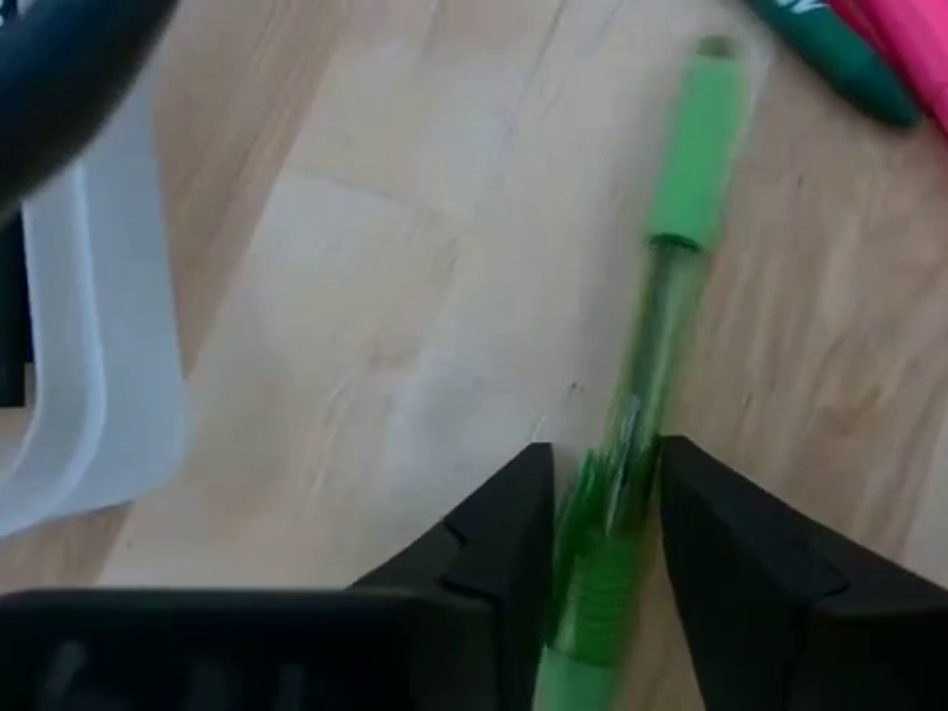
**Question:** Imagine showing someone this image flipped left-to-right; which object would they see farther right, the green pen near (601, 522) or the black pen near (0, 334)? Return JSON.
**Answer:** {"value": "the black pen"}

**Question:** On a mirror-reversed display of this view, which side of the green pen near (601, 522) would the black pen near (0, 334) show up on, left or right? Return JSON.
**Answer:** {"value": "right"}

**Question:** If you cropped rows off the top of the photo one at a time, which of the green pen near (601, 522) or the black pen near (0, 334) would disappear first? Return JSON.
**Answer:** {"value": "the black pen"}

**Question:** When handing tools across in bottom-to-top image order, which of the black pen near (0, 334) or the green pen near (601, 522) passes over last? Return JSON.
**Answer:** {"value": "the black pen"}

